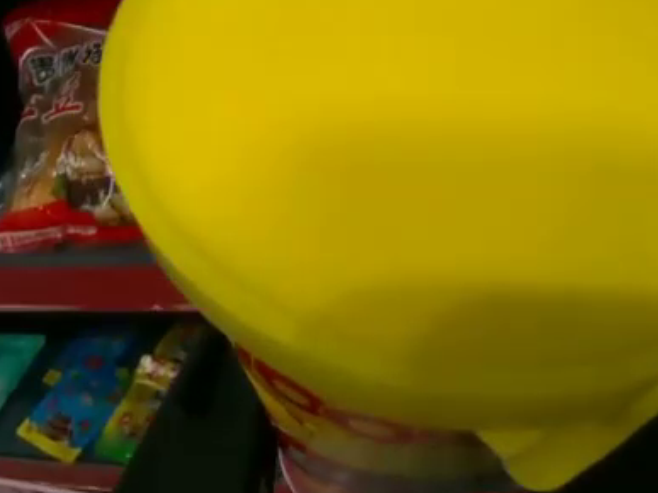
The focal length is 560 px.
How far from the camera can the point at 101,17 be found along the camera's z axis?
0.524 m

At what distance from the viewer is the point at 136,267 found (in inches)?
17.58

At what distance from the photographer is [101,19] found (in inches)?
20.63

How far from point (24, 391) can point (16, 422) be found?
5.4 cm

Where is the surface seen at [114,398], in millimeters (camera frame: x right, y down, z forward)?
(-324, 232, 849)

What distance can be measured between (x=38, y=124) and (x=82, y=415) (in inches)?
19.69

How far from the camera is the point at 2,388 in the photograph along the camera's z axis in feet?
2.861

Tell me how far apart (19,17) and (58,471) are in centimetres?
58.8

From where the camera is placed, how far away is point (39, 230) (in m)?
0.480

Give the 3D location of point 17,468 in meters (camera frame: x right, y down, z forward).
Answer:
(-0.439, 0.314, 0.787)

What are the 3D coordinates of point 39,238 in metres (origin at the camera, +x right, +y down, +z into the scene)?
(-0.245, -0.006, 0.481)

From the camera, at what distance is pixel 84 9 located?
0.537 m

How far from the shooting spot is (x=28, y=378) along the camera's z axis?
90.9cm

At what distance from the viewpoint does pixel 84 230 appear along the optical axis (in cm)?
47.0

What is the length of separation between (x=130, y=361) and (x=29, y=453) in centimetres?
18.7

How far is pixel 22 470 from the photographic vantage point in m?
0.786
